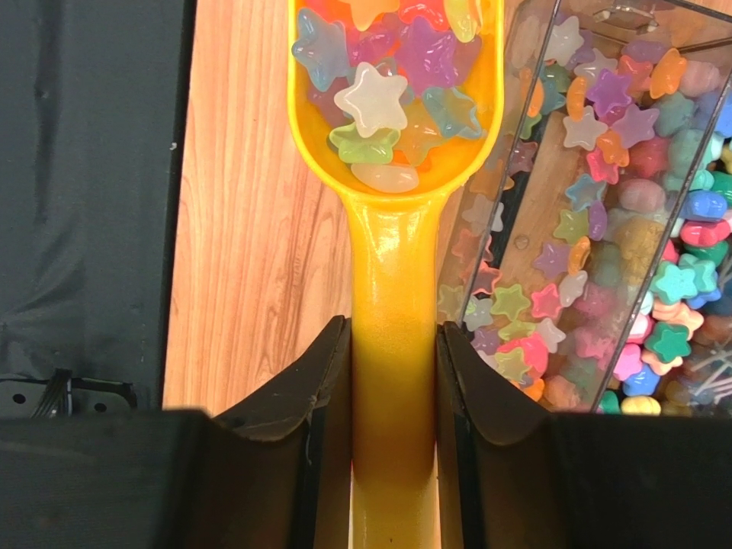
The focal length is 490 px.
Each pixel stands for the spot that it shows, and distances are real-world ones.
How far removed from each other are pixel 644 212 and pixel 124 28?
0.26 metres

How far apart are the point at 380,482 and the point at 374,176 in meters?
0.07

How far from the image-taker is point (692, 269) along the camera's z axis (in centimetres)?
24.8

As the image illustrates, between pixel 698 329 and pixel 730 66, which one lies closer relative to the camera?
pixel 730 66

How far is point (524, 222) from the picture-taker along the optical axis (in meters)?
0.26

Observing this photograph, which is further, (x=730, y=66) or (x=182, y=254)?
(x=182, y=254)

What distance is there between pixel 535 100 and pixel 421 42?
0.471 ft

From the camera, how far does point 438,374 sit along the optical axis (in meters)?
0.11

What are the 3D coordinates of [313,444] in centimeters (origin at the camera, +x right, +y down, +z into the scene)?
(-0.7, 2.3, 6.7)

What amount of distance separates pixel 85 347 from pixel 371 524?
0.22 metres

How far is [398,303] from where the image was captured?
11.4 centimetres

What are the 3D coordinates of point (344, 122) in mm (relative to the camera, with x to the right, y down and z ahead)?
(-5, -35, 114)

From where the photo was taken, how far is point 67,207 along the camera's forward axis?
25.0cm

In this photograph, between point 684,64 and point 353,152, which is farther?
point 684,64

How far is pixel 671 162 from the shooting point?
22.1 centimetres

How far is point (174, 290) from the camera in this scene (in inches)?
10.59

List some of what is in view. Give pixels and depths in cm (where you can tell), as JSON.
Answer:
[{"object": "yellow plastic scoop", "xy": [394, 275], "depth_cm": 11.4}, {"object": "clear box", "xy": [652, 172]}]

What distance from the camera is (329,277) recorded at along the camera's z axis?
27.0cm
